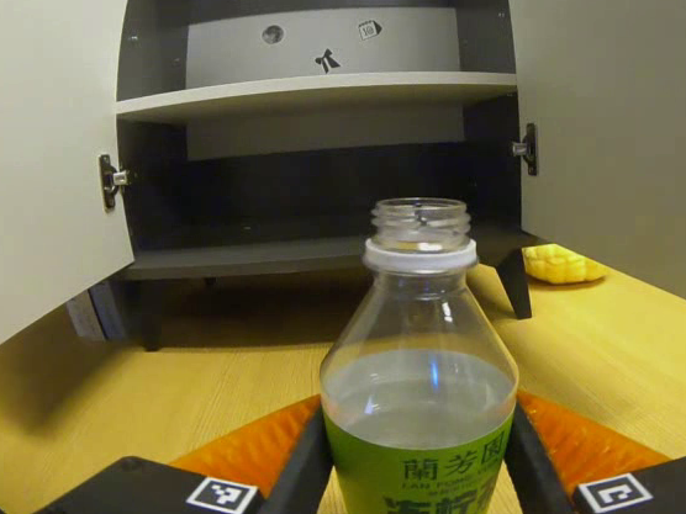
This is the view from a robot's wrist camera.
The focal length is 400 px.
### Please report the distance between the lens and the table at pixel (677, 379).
Around 26.0 centimeters.

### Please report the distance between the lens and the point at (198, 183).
Around 63.9 centimeters.

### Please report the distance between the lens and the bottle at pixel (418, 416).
Around 10.0 centimeters.

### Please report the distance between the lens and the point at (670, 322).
Around 35.1 centimeters.

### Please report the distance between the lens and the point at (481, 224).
Around 45.0 centimeters.

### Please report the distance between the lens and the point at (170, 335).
Around 48.9 centimeters.

